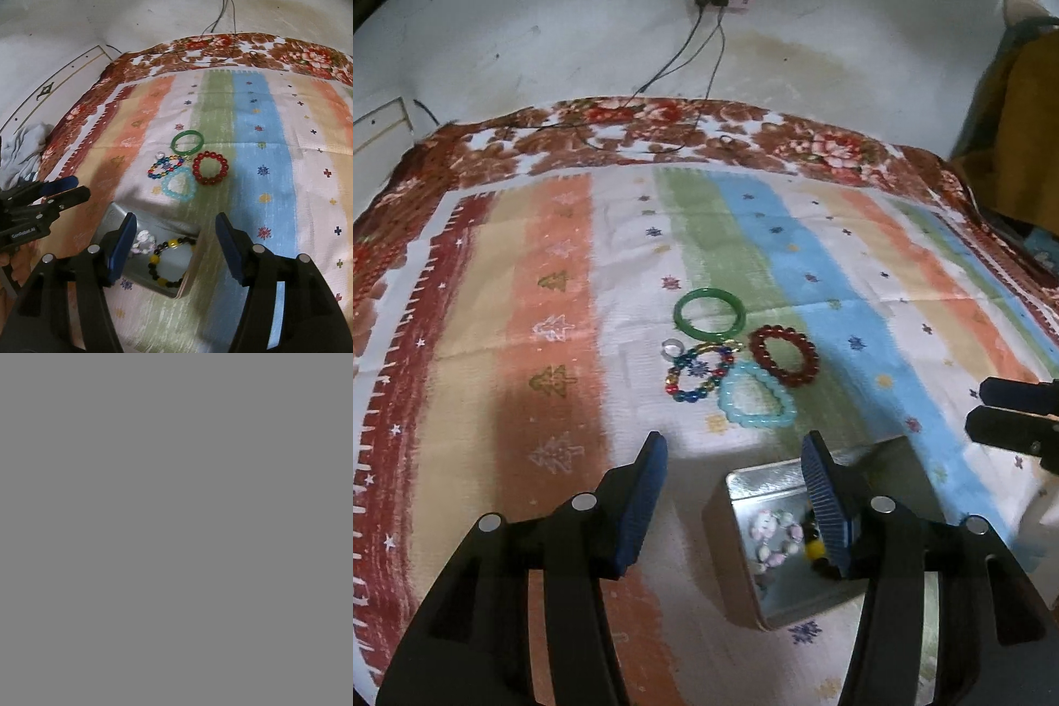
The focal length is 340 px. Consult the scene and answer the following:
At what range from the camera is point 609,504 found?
79 millimetres

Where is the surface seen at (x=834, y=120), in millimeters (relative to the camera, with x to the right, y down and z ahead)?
(441, -842, 922)

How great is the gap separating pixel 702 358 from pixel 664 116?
824 mm

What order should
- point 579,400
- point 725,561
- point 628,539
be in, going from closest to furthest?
point 628,539 < point 725,561 < point 579,400

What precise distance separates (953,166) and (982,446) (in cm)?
132.4

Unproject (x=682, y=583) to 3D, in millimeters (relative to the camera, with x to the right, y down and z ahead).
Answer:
(-18, 150, 181)

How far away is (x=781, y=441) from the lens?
0.881 feet

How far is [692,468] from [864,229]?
569 millimetres

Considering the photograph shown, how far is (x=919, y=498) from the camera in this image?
0.603 feet

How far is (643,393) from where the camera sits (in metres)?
0.278

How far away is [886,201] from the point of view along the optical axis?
74.0cm

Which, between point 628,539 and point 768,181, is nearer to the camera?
point 628,539

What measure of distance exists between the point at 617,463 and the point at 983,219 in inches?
55.37

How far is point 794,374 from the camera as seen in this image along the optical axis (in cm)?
31.6

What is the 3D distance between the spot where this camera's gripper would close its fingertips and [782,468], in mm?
74

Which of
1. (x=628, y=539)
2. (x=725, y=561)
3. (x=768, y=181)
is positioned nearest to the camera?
(x=628, y=539)

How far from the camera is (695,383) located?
29.4cm

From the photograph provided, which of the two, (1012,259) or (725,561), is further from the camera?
(1012,259)

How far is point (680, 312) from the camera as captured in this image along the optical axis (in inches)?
13.73

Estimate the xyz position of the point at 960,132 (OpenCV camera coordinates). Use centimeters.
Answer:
(112.5, -102.7, 93.6)

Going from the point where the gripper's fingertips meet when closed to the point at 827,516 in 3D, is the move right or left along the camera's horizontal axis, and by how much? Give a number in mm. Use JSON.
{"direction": "right", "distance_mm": 22}

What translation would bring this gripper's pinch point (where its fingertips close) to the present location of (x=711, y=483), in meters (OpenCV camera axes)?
(-0.008, 0.060, 0.105)

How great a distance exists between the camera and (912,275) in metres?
0.495

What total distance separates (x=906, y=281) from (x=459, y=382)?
24.47 inches

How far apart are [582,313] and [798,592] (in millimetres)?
316

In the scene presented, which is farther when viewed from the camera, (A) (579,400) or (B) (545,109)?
(B) (545,109)

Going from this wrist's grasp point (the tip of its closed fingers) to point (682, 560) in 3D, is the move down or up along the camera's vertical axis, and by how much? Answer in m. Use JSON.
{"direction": "down", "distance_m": 0.100}
